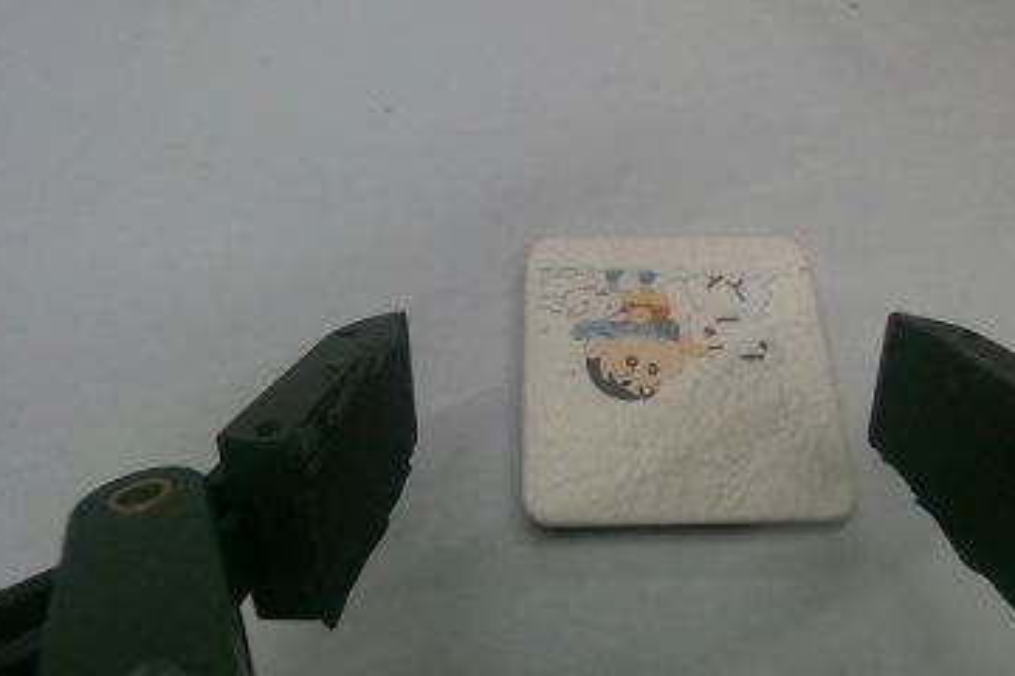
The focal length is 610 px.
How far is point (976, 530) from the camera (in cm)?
7.3
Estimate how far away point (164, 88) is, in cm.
15.2
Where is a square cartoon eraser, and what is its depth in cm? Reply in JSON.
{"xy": [683, 418], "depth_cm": 11.1}
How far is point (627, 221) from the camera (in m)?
0.137
